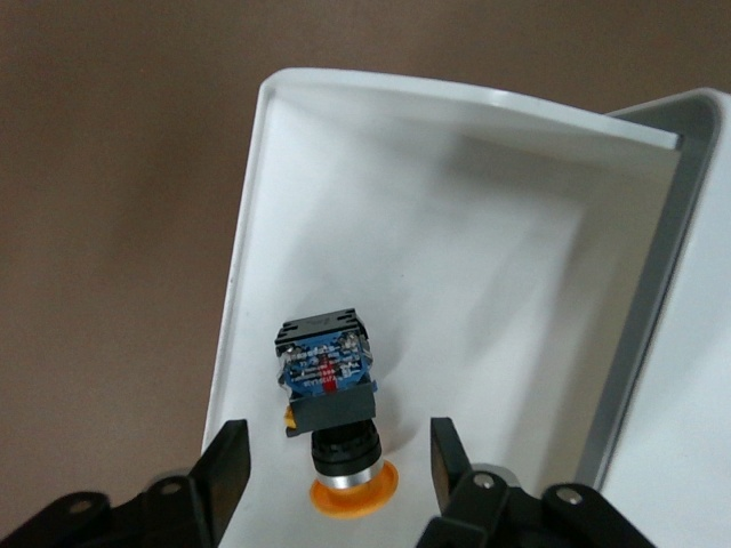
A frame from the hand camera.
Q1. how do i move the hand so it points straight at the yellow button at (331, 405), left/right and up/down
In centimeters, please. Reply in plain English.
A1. Go 0.4 cm to the left and 0.6 cm up.

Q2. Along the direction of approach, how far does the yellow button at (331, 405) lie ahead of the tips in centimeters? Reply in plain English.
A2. 1.4 cm ahead.

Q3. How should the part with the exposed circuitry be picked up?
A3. Grip it gently by its solid black body and avoid pressing on the exposed electronics.

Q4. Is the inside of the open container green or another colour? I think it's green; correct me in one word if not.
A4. White

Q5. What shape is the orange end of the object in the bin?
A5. It is round, like a flat disc.

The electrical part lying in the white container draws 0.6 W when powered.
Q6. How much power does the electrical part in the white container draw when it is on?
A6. It draws 0.6 W when powered.

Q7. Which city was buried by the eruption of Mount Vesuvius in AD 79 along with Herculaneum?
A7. Pompeii was buried by that eruption along with Herculaneum.

